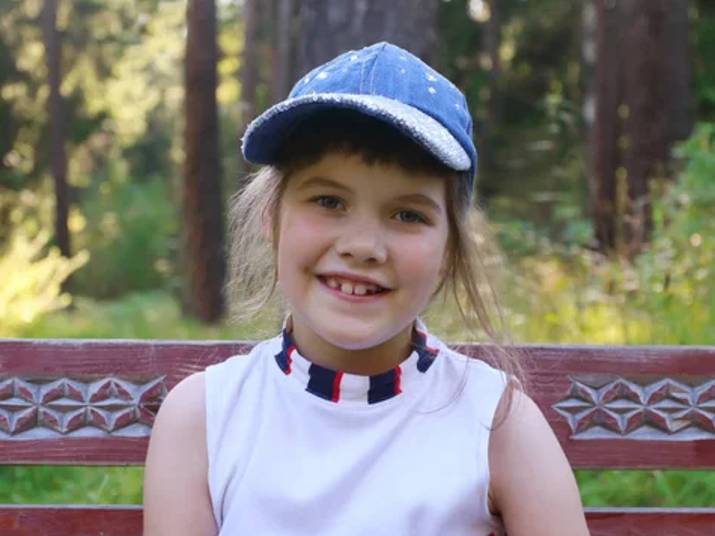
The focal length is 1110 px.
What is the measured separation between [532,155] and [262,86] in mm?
8214

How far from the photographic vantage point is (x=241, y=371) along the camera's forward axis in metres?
2.13

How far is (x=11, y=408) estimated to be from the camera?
2.42 m

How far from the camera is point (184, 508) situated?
80.0 inches

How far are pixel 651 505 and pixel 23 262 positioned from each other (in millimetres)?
6096

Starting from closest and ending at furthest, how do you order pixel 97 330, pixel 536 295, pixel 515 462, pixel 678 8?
1. pixel 515 462
2. pixel 536 295
3. pixel 97 330
4. pixel 678 8

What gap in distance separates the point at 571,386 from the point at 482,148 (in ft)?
68.3

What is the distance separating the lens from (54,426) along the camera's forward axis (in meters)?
2.42

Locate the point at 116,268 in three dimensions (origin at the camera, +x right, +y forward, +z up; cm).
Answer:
(-652, 3002, -2)

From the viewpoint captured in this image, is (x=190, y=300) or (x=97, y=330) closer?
(x=97, y=330)

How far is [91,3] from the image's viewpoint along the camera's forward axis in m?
22.7

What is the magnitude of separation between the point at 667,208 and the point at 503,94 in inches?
840

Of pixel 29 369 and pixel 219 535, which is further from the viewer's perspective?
pixel 29 369

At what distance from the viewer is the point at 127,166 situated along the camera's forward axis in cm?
3379

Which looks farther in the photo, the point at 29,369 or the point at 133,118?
the point at 133,118

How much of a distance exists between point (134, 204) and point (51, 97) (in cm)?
1502

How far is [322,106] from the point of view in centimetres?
184

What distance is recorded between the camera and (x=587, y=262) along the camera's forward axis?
17.6ft

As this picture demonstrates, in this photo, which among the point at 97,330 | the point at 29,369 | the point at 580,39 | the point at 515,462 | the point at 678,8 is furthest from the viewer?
the point at 580,39

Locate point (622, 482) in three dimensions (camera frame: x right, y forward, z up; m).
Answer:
(0.94, 3.95, -0.76)

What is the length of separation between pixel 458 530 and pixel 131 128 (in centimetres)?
2816

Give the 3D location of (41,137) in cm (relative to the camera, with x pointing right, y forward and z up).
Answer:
(-666, 2336, 274)

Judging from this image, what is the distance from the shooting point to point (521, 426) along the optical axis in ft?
6.62
